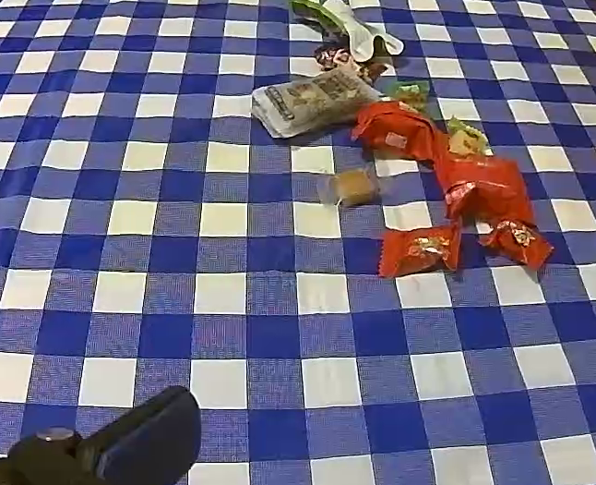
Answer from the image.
The distance between the lens and point (8, 283) is 14.2 inches.
Between point (398, 450) and point (0, 269), the one that comes first in depth is point (398, 450).
Of point (336, 3) and point (318, 220), the shallower in depth is point (318, 220).
The image puts point (582, 104) at a depth of 19.6 inches.
